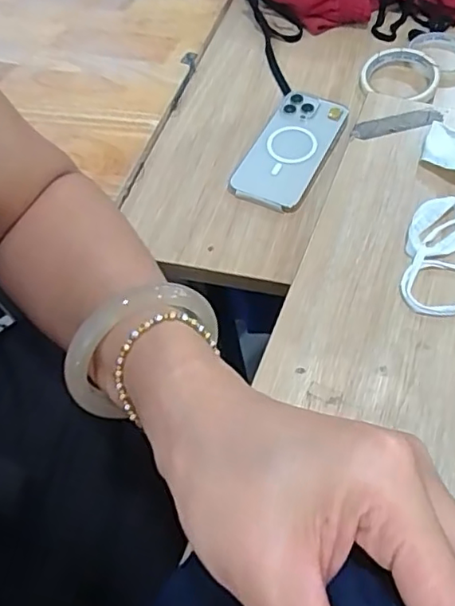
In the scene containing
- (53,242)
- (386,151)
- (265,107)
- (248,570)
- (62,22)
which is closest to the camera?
(248,570)

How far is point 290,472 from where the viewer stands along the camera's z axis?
7.17 inches

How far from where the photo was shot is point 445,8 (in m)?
0.669

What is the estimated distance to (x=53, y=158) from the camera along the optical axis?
35.9cm

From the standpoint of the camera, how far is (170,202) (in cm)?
59.2

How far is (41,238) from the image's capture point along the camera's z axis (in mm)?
323

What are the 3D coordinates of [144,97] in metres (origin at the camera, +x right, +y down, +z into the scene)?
(-0.095, -0.239, 0.636)

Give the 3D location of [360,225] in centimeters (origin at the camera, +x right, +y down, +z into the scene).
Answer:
(12.0, -7.0, 48.7)

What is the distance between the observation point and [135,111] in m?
0.626

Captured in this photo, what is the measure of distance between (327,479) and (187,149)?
0.486 meters

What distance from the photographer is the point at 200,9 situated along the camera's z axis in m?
0.714

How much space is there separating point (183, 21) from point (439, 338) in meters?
0.538

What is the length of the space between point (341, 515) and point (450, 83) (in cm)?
60.6

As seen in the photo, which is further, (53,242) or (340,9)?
(340,9)

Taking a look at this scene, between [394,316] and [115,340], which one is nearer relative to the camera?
[115,340]

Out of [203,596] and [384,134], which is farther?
[384,134]

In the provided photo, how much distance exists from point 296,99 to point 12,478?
448 mm

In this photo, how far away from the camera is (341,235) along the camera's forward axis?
482 millimetres

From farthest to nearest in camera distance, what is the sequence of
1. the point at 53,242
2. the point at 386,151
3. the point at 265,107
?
the point at 265,107 > the point at 386,151 > the point at 53,242

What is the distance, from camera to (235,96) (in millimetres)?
645

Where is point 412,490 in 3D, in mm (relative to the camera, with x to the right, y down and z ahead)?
(54, 53, 167)

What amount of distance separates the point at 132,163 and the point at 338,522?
1.653 ft

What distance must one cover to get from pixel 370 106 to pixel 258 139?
0.128m
